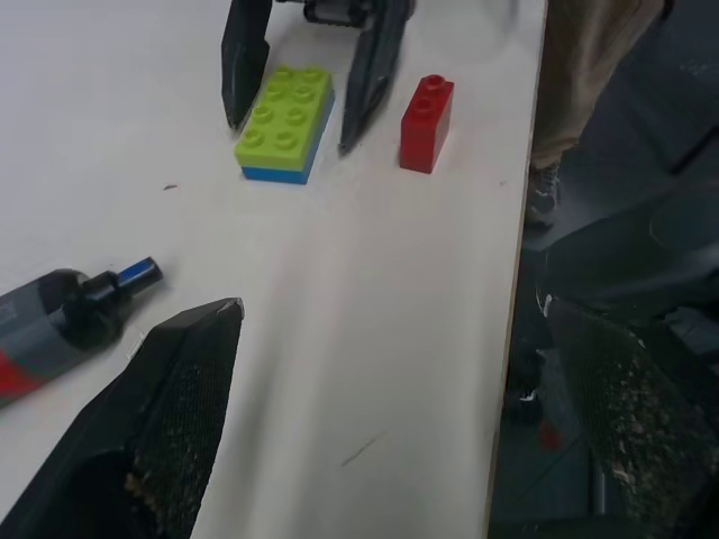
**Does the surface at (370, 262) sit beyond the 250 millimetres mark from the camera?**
no

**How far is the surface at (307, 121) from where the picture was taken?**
approx. 205 millimetres

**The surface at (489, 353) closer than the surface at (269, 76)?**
yes

